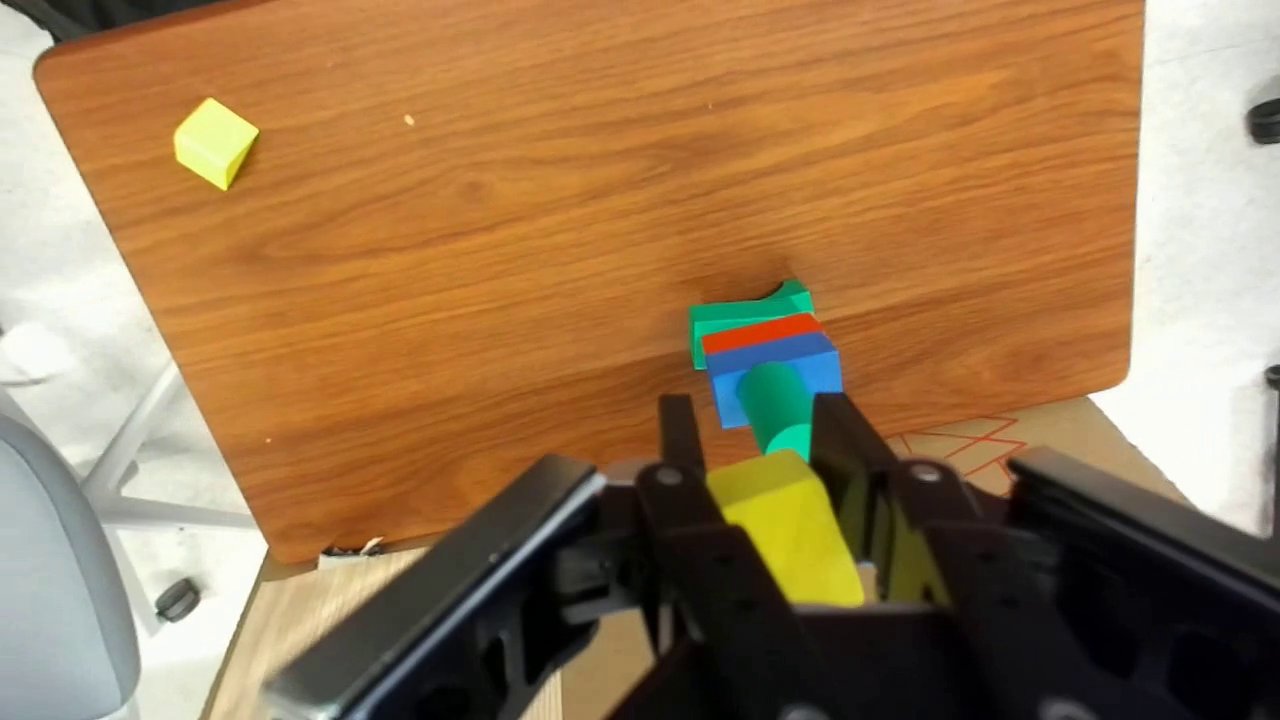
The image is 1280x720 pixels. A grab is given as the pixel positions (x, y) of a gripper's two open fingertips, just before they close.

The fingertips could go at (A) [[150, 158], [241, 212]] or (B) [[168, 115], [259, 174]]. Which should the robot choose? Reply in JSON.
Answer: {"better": "B", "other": "misses"}

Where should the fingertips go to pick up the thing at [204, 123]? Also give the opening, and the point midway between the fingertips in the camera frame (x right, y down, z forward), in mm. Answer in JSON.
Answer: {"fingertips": [[168, 117], [260, 173]], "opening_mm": 52, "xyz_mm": [-231, -117, 400]}

